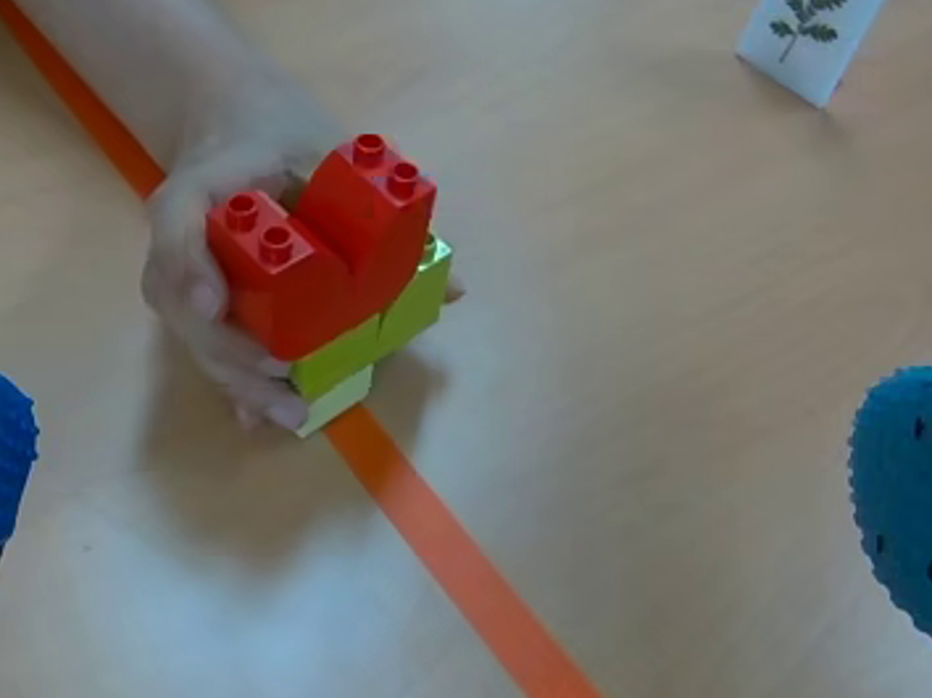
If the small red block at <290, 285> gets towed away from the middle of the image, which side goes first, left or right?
Left

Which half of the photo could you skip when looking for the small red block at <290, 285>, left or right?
Right

